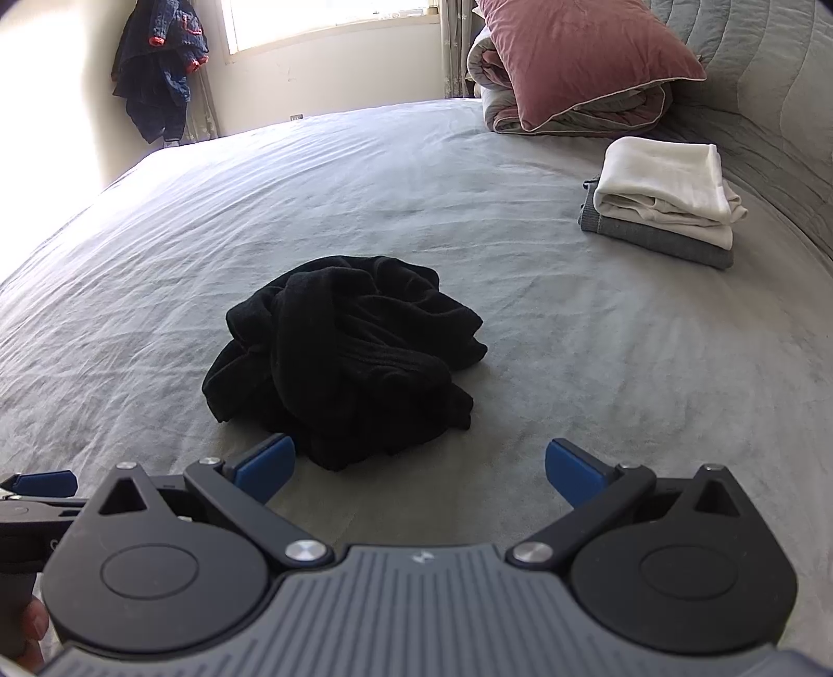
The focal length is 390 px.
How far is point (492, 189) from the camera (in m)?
0.518
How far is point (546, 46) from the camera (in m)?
0.551
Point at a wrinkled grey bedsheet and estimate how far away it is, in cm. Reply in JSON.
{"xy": [572, 333], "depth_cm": 29.5}
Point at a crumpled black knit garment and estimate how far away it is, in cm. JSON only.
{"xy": [343, 359], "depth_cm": 20.9}
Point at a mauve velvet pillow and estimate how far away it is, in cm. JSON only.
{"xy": [578, 57], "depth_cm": 52.6}
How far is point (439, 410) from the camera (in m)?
0.222
